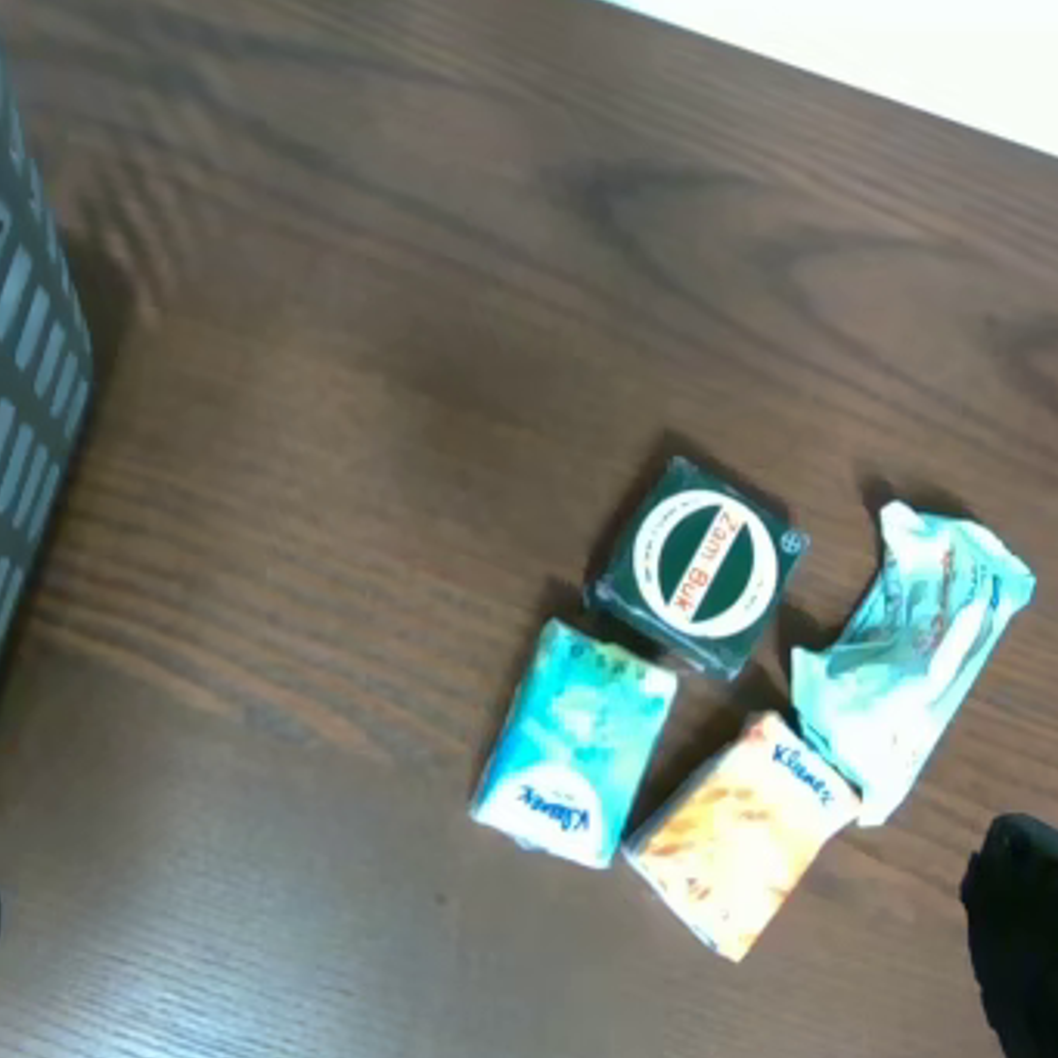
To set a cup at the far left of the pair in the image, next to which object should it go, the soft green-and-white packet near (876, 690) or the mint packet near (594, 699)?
the mint packet
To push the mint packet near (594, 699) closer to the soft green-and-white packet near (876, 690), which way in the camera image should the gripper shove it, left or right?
right
